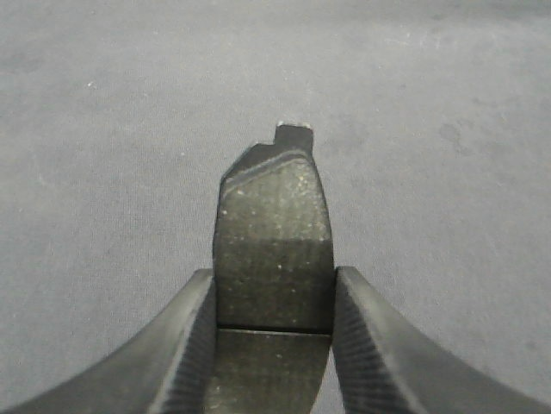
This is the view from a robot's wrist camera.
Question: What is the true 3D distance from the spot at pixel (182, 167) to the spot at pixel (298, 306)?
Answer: Around 32.5 cm

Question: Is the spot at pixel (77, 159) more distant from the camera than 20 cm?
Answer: Yes

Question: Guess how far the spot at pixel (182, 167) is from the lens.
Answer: Around 42.5 cm

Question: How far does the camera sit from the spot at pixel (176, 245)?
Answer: Around 36.9 cm

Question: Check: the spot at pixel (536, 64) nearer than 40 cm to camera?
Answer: No

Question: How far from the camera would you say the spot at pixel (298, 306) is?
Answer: Around 12.1 cm

